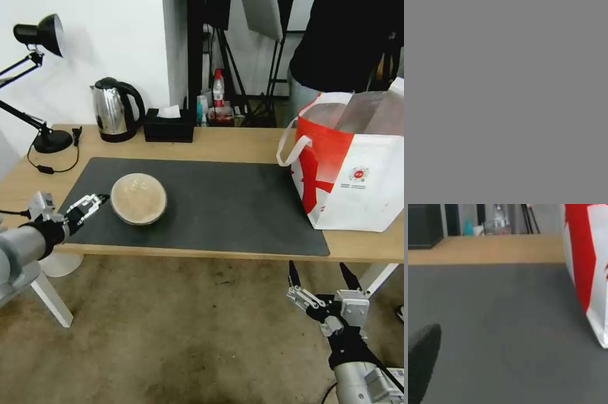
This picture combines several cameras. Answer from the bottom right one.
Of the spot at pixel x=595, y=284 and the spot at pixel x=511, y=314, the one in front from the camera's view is the spot at pixel x=595, y=284.
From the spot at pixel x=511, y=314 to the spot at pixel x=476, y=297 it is 9.2 centimetres.
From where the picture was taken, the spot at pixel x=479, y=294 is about 46.7 centimetres away.
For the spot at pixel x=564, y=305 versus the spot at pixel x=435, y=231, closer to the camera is the spot at pixel x=564, y=305.
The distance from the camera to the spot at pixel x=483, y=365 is 29.0 centimetres.
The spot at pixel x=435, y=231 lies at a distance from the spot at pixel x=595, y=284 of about 59.8 centimetres.
